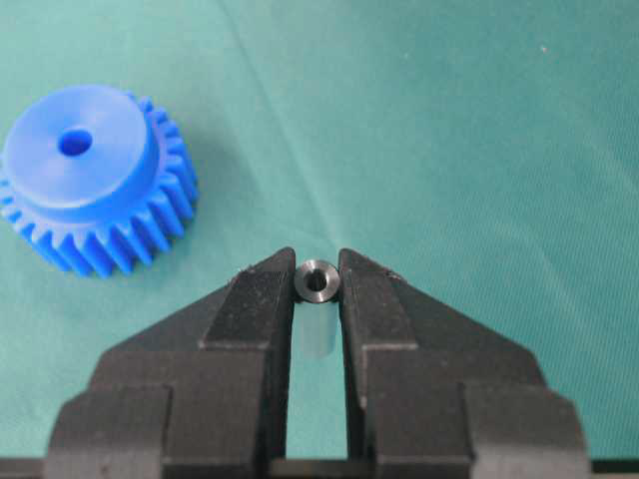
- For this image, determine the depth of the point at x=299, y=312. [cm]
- about 15.1 cm
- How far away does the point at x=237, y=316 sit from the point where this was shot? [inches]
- about 4.2 in
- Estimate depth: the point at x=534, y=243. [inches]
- about 10.9 in
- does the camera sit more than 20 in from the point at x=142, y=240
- no
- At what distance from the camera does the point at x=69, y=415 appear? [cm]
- about 8.0 cm
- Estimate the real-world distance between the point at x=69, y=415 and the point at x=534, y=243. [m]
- about 0.235 m
